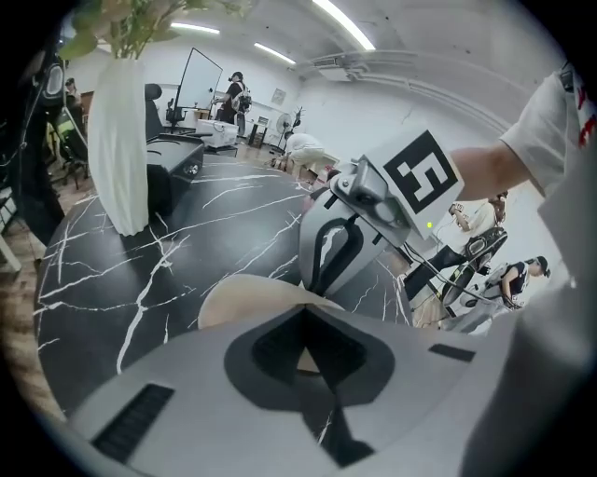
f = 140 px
Question: Estimate the distance between the camera and the surface at [410, 156]. Answer in centimeters.
Answer: 8.4 cm.

Question: Camera distance of the surface at [354, 144], in centimeters?
Answer: 283.3 cm.

Question: Could you estimate how far the surface at [223, 217] is from the camera, in centimeters?
Answer: 23.5 cm.

Question: Measure the straight-line distance from the surface at [393, 238] to the surface at [354, 144]. Answer in centimeters.
Answer: 365.6 cm.

Question: Depth of the surface at [341, 274] from the viewer, in centimeters?
Answer: 14.9 cm.

Question: Can you tell how far the surface at [393, 238] is from the camera, in centimeters?
Answer: 13.6 cm.

Question: Is the surface at [235, 148] farther from the camera than the surface at [254, 248]? Yes or no?
Answer: Yes.

Question: Straight-line distance, the surface at [254, 248] to the surface at [341, 274], in centimeters?
Answer: 13.8 cm.

